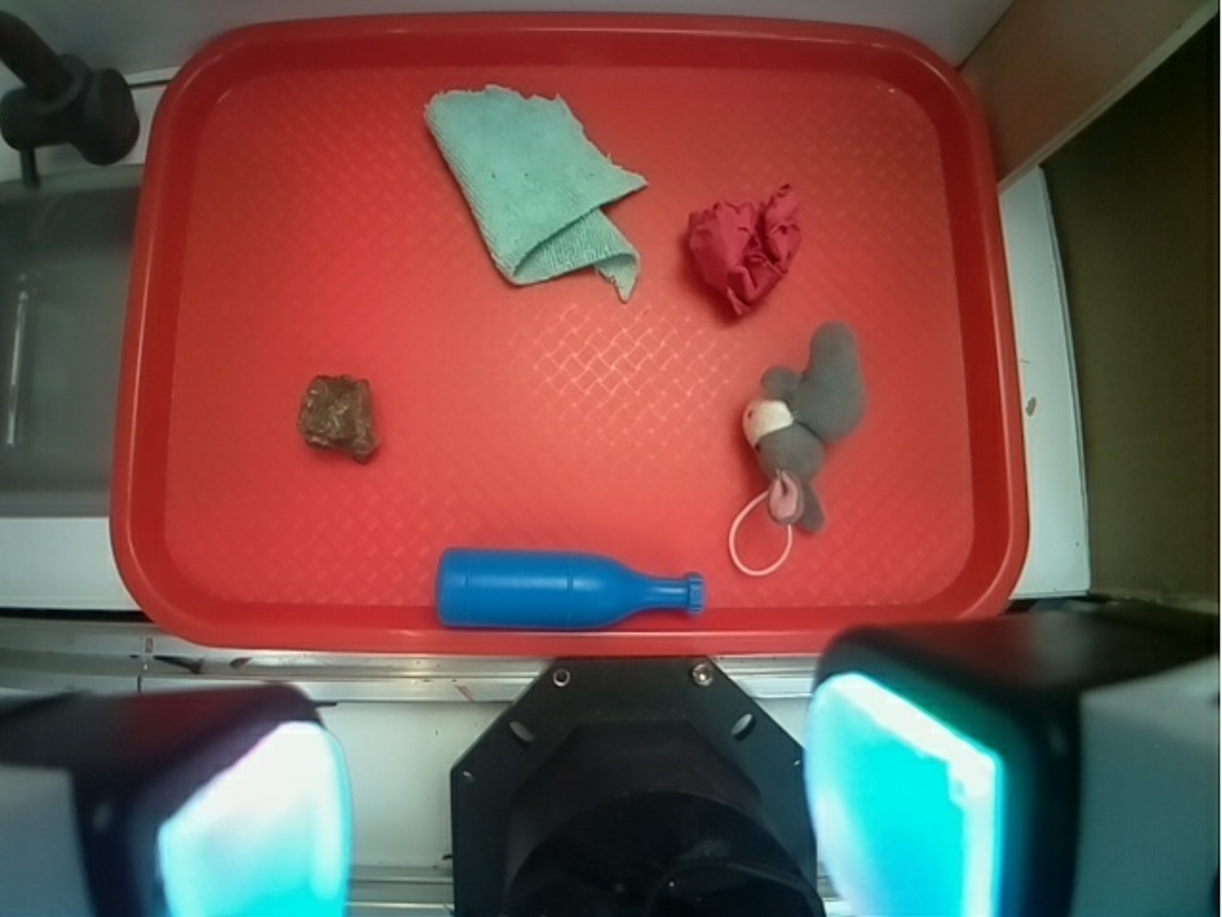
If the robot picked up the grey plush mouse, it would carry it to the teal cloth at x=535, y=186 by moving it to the left in the frame.
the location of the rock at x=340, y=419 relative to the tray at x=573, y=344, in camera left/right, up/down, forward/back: 10 centimeters to the left, 4 centimeters down and 3 centimeters back
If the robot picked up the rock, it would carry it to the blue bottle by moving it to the right in the frame.
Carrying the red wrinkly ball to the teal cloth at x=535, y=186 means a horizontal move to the left in the frame.
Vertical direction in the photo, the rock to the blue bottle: down.
